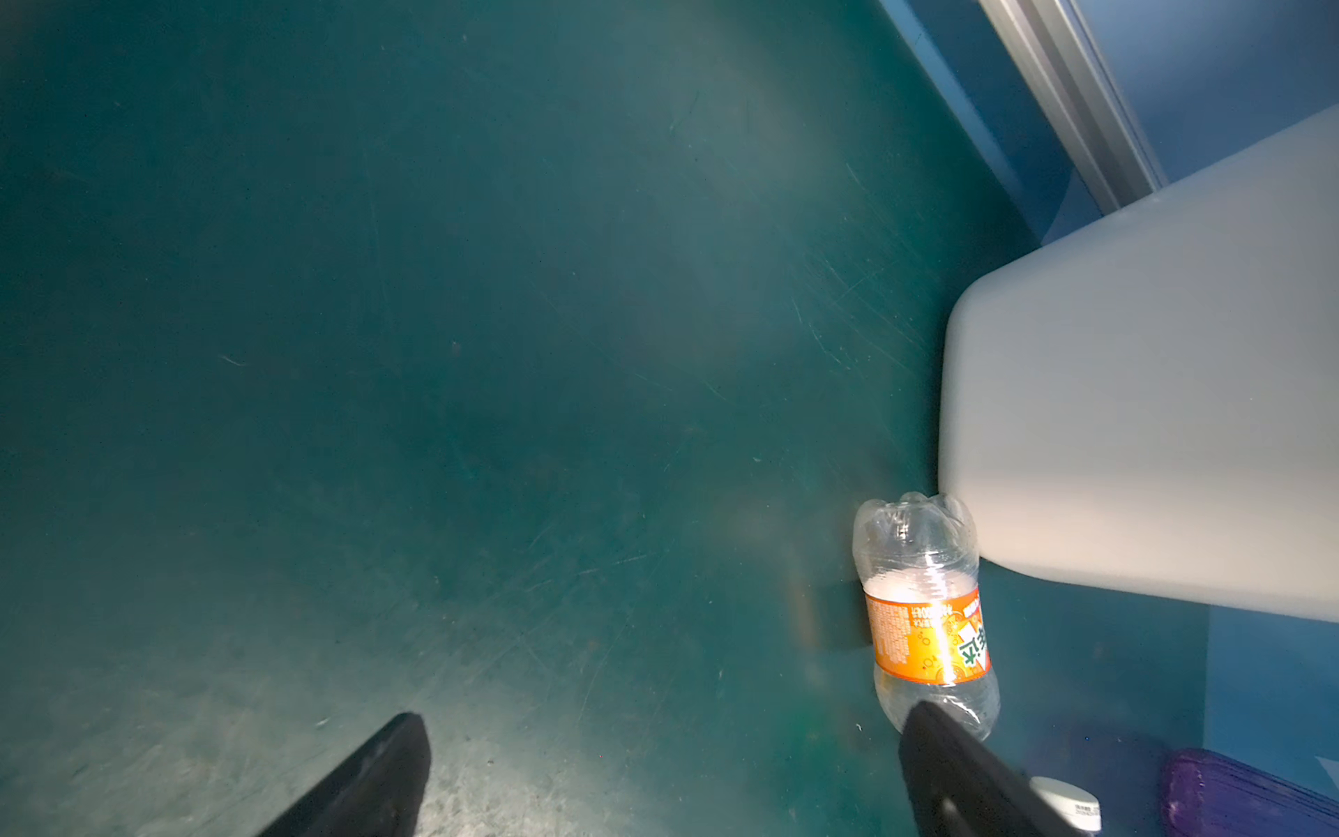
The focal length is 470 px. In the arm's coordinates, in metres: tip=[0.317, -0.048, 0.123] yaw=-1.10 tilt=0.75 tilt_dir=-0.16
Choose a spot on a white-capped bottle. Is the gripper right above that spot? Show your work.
White-capped bottle: at (913, 542)
Spot straight below the gripper: (521, 610)
Error right in the image: about 0.190 m
Error up in the image: about 0.021 m
Image right, in the arm's axes = (cos(yaw), sin(yaw)) = (cos(-1.10), sin(-1.10)) = (0.454, -0.891)
Image up, in the arm's axes = (-sin(yaw), cos(yaw)) = (0.891, 0.454)
Move = error right * image right + error up * image up = 0.190 * (0.454, -0.891) + 0.021 * (0.891, 0.454) = (0.105, -0.160) m
Target = tip + move = (0.317, -0.048) + (0.105, -0.160) = (0.422, -0.208) m
Distance to move = sqrt(0.105^2 + (-0.160)^2) = 0.191 m
Lined up (within 0.02 m)? 0.191 >= 0.02, so no
